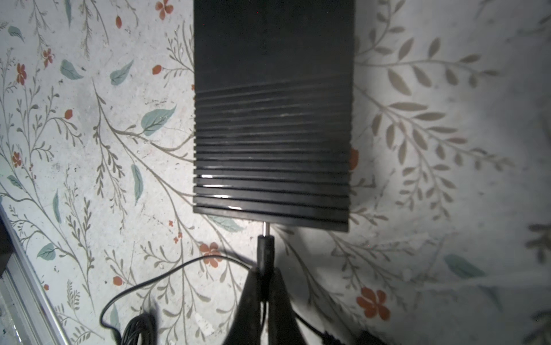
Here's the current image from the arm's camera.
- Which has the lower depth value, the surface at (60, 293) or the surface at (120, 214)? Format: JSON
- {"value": "surface at (120, 214)"}
